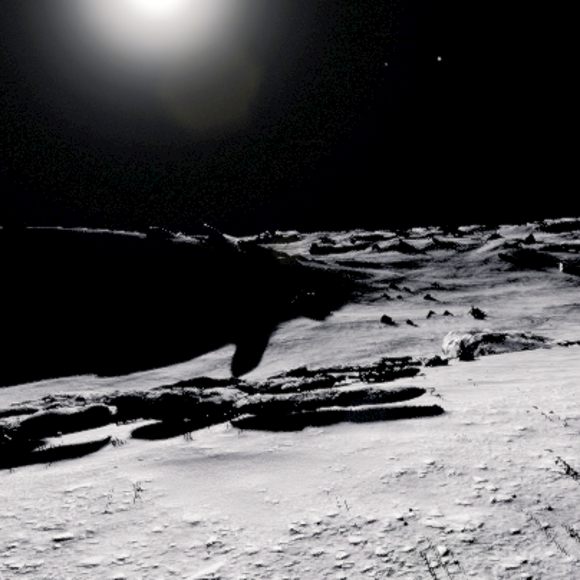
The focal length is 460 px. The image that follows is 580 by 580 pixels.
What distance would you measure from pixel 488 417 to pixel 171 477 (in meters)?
3.10

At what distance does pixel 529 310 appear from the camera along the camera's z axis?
7579cm

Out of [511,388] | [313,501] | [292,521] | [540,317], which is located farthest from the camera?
[540,317]

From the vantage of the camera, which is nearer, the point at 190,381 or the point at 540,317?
the point at 190,381

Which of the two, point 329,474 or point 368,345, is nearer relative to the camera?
point 329,474

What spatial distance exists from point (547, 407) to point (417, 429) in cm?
181

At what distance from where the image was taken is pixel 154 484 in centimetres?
303

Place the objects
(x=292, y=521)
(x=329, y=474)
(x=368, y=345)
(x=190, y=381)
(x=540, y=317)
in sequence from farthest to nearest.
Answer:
(x=540, y=317) → (x=368, y=345) → (x=190, y=381) → (x=329, y=474) → (x=292, y=521)

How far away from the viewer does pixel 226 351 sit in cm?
6217

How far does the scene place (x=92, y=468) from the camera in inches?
140

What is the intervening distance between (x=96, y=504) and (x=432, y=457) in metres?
2.22

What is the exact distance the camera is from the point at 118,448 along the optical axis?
14.3ft

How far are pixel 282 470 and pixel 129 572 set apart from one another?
4.50 ft

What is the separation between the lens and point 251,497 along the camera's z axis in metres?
2.63

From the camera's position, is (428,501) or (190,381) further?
(190,381)

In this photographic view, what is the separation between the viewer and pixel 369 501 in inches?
97.2

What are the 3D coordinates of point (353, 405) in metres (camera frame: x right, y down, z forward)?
(0.74, 1.34, 5.10)

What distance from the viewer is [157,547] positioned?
2.10m

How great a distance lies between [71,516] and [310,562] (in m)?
1.47

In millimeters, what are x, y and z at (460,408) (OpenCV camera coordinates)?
(1944, 1371, 5012)

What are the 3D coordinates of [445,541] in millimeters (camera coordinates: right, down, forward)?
(719, 1168, 1987)

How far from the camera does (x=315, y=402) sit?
4.97 meters

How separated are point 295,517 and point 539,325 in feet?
217
